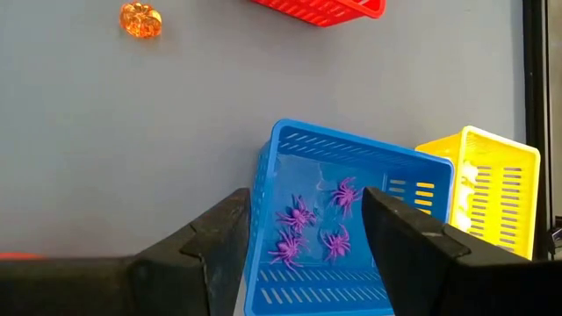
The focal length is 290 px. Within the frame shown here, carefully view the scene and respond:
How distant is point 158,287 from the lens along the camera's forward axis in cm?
4.1

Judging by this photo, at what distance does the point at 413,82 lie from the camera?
0.280 meters

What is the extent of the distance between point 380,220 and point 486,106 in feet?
1.064

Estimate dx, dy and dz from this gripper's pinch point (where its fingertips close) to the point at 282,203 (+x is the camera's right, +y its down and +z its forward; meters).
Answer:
(-0.007, 0.016, 0.111)

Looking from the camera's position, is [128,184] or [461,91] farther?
[461,91]

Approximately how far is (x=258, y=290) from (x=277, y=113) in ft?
0.412

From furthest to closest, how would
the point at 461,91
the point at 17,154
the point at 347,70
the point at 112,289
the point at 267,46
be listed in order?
the point at 461,91 → the point at 347,70 → the point at 267,46 → the point at 17,154 → the point at 112,289

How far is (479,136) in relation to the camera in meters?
0.234

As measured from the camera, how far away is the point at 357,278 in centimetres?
22.6

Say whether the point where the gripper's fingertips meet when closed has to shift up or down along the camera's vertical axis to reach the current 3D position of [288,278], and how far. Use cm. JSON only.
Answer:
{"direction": "down", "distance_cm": 6.7}

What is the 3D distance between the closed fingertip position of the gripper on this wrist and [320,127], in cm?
7.2

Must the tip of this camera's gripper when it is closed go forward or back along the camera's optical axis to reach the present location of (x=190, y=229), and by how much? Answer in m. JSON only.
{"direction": "back", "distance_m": 0.037}

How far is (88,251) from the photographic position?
0.170 meters

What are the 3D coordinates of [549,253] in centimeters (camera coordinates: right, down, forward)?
(33.1, 11.6, 34.6)

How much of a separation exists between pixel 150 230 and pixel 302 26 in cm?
19.0

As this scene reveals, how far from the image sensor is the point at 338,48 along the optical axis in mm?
245

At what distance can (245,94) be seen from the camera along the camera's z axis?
0.694 feet

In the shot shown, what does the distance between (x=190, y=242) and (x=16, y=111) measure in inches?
6.38

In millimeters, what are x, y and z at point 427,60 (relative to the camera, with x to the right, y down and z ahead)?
(152, -100, 289)

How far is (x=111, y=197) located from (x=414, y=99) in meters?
0.272

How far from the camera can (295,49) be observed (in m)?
0.228

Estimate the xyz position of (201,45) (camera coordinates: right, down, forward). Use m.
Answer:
(-0.053, -0.079, 0.199)

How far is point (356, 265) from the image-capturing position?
246mm

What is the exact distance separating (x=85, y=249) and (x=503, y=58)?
46.0cm

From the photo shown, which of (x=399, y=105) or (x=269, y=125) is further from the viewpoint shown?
(x=399, y=105)

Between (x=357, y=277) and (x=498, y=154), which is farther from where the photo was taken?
(x=498, y=154)

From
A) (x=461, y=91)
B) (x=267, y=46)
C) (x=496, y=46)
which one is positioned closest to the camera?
(x=267, y=46)
